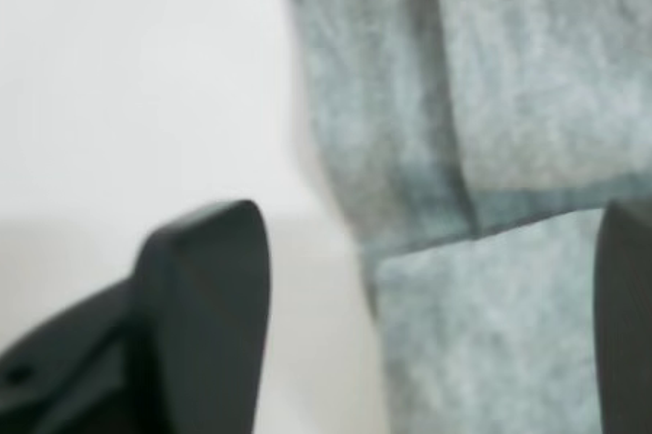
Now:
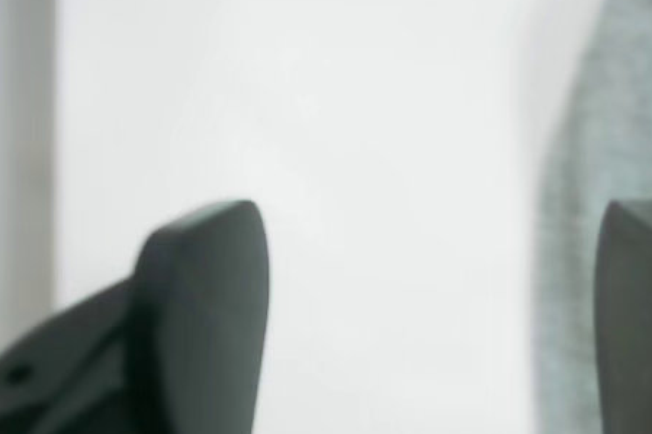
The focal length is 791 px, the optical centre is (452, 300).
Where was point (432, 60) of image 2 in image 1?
out of view
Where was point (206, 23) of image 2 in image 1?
out of view
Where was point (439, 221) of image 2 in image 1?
out of view
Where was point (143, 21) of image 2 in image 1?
out of view
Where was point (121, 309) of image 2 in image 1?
on the gripper
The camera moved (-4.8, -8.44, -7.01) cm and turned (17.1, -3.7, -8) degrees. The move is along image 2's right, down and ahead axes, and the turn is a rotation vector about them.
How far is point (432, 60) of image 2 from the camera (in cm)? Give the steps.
Match in image 1: out of view, so can't triangulate
Depth ≈ 29.3 cm
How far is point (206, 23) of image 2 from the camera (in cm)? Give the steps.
Match in image 1: out of view, so can't triangulate
Depth ≈ 34.1 cm
